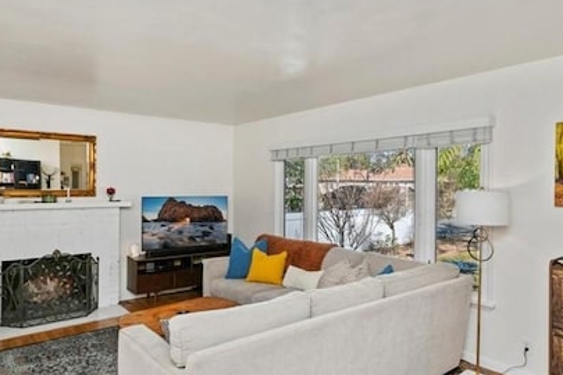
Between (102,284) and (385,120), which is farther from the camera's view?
(102,284)

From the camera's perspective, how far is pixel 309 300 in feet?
7.88

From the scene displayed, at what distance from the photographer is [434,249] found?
3920mm

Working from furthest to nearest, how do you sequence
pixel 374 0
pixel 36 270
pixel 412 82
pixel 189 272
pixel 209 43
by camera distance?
pixel 189 272 > pixel 36 270 > pixel 412 82 > pixel 209 43 > pixel 374 0

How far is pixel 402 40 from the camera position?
2.74 metres

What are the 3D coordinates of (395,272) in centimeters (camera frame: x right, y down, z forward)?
(88, 66, 320)

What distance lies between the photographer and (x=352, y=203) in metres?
4.82

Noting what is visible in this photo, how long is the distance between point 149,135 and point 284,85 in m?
2.59

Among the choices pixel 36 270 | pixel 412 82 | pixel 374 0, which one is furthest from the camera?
pixel 36 270

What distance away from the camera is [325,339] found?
2.28 meters

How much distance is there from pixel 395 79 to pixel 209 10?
1963 mm

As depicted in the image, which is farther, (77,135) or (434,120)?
(77,135)

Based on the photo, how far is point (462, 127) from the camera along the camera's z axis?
354 cm

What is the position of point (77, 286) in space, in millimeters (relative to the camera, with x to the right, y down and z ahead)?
(-2366, 1161, 5066)

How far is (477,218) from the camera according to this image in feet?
9.90

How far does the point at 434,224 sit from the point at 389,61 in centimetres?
162

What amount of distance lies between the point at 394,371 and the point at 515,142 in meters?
2.00

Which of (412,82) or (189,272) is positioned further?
(189,272)

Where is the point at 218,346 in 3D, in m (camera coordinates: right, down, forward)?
(-0.28, 0.73, 1.96)

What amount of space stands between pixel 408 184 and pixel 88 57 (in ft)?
9.87

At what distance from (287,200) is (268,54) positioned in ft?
9.12

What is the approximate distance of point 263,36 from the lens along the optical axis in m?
2.71

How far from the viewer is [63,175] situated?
518cm
